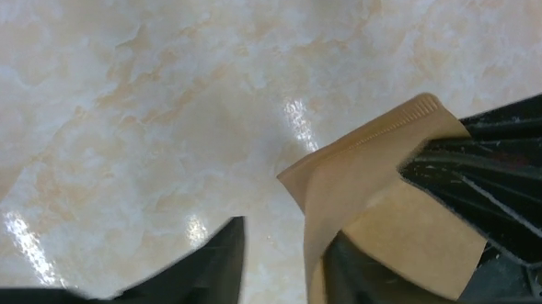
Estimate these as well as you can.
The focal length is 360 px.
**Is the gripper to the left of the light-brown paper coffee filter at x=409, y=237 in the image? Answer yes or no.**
yes

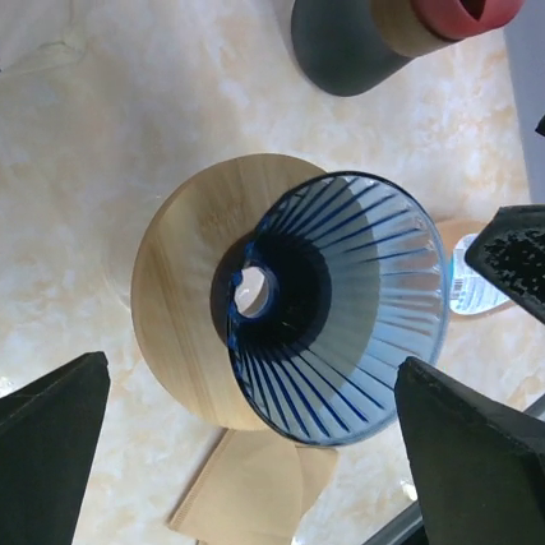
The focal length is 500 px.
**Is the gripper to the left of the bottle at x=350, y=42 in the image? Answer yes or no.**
yes

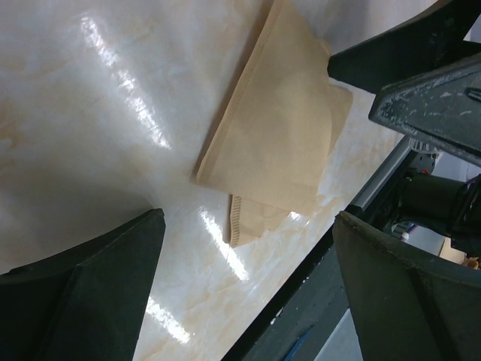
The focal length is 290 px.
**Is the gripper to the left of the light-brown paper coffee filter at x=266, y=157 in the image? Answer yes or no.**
yes

